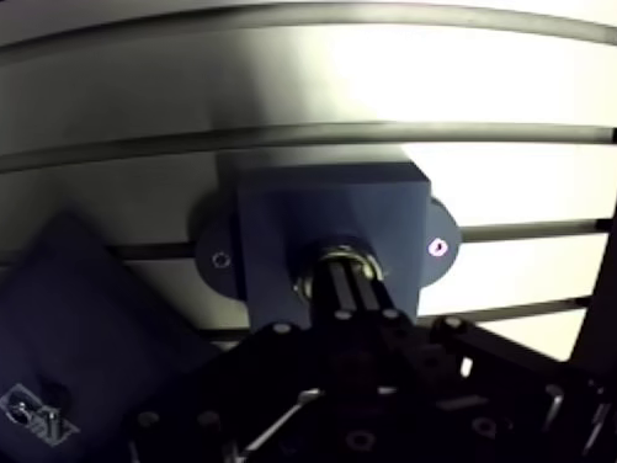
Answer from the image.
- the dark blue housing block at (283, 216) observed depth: 176 millimeters.
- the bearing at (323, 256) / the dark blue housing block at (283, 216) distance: 21 millimeters.
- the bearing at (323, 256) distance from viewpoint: 179 millimeters.
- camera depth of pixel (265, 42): 172 millimeters.
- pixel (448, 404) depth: 93 millimeters.
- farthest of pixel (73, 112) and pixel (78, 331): Pixel (78, 331).
